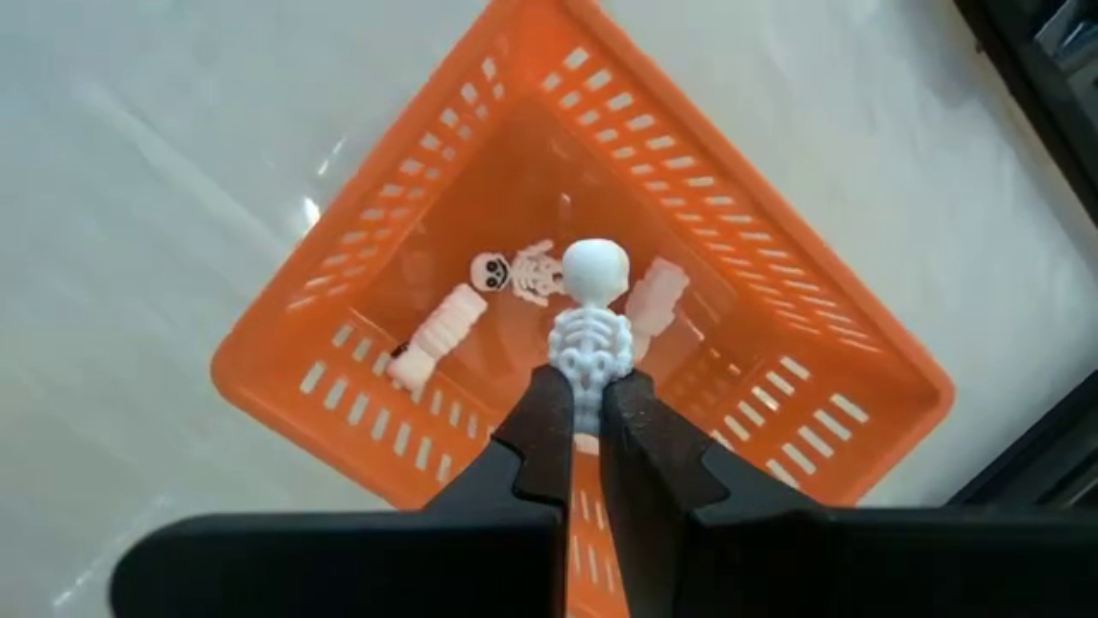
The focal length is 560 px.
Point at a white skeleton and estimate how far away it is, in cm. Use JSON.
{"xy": [592, 333], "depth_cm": 11.0}
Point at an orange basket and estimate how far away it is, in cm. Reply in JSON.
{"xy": [551, 145], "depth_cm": 16.7}
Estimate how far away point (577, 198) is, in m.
0.172
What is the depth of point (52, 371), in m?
0.168
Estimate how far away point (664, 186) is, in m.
0.158
